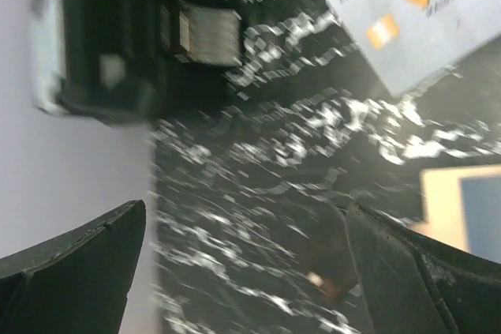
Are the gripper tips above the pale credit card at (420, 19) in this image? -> No.
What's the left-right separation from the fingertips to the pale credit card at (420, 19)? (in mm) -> Right: 65mm.
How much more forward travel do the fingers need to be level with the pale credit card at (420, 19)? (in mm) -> 38mm.
